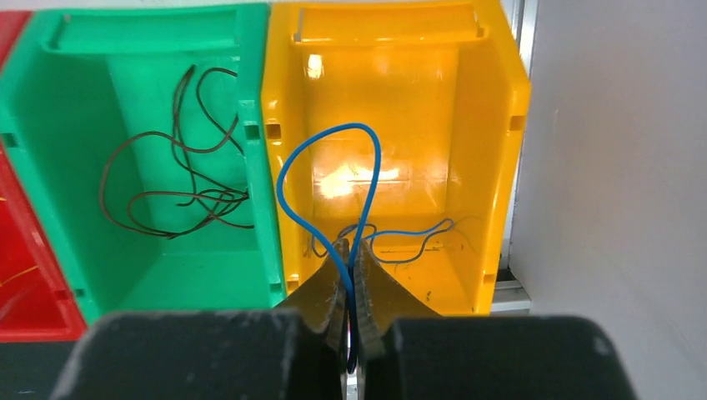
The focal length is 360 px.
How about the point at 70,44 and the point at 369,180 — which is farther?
the point at 369,180

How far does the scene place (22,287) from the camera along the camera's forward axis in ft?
0.77

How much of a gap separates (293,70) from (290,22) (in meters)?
0.02

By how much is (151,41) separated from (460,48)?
0.561 ft

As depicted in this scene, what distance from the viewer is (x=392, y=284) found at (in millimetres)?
95

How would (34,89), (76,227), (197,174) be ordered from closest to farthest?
(34,89) < (76,227) < (197,174)

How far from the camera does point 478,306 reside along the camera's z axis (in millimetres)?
211

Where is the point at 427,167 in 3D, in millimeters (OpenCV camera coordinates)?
(52, -25, 254)

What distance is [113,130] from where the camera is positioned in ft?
0.74

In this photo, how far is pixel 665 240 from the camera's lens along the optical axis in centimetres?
16.5

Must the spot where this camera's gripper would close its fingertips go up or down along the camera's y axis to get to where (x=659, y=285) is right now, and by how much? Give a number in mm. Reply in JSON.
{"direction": "down", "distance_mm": 22}

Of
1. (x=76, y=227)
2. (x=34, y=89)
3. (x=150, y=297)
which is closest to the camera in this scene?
(x=34, y=89)

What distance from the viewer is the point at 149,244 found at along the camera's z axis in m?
0.26

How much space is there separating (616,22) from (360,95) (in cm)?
14.1

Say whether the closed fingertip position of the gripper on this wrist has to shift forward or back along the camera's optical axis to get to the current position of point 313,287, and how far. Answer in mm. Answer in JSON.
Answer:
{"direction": "back", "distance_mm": 56}

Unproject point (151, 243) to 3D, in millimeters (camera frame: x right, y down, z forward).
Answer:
(-146, 29, 257)

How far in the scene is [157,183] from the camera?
9.94 inches

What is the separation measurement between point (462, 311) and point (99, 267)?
0.706ft

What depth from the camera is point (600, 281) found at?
0.22 meters

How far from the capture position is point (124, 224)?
232mm

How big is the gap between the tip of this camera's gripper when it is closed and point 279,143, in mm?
60

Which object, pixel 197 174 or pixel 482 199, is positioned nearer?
pixel 482 199

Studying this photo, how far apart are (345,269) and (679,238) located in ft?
0.51

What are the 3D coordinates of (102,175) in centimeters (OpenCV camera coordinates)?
(-15.0, -1.7, 21.3)

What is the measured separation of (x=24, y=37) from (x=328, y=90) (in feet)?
0.51

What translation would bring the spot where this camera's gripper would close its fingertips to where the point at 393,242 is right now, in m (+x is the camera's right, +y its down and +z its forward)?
(0.031, 0.012, 0.119)

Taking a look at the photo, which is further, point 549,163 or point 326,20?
point 549,163
